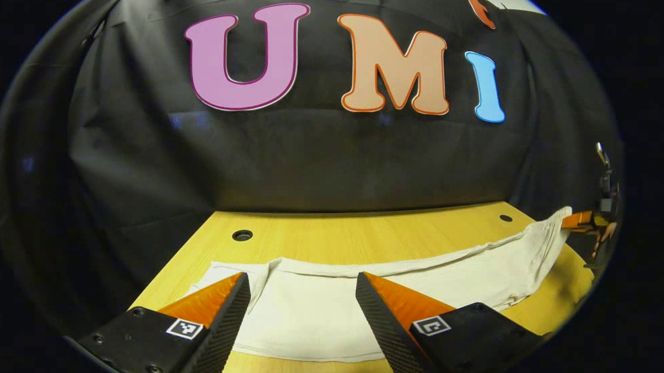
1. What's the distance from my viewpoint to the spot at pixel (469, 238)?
About 0.491 metres
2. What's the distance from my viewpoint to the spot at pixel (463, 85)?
About 0.493 metres
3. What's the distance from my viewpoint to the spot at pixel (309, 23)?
About 0.355 metres
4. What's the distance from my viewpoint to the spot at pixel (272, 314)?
About 0.260 metres
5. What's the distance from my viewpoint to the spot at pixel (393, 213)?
About 0.627 metres
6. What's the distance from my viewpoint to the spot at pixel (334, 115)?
About 0.471 metres
